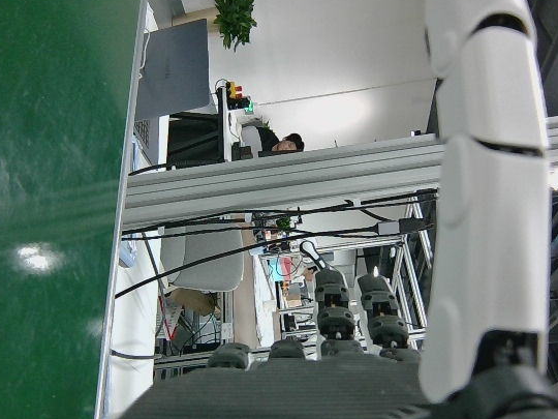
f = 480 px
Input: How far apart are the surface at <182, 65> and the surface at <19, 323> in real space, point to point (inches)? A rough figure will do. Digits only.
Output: 45
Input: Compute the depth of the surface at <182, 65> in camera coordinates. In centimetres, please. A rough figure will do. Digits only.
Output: 129
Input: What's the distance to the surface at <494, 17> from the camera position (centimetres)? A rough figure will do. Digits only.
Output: 14
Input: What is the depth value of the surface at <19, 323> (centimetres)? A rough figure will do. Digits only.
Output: 24
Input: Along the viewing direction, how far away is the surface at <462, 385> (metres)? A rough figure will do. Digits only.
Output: 0.10
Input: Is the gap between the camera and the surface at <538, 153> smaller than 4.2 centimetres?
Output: no
